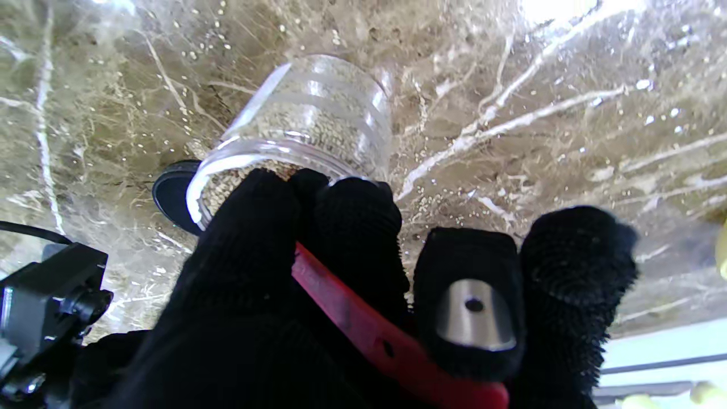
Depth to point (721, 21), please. Around 14.6 cm.
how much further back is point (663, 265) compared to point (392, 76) Around 12.4 cm.
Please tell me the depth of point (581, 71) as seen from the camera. Around 16.8 cm.
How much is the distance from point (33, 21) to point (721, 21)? Around 35.7 cm.
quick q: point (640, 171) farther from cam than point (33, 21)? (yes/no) Yes.
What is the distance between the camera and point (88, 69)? Around 18.4 cm.
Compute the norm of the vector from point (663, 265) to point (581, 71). Around 25.5 cm.
